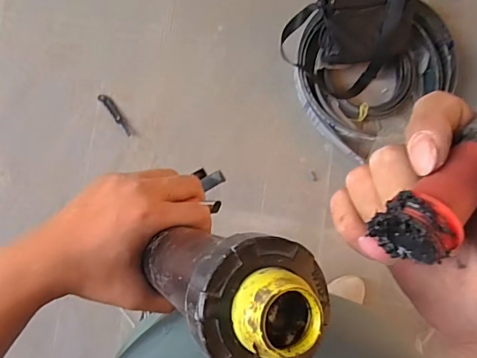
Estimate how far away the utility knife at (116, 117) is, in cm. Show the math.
Edge pixels: (100, 94), (132, 134)
Physical span across the view ~ 17.8 cm
Span in pixels = sqrt((132 - 100)**2 + (134 - 94)**2) = 51 px
Focal length ~ 430 px
Depth = focal length * physical span / span in pixels = 430 * 17.8 / 51 = 150.1 cm
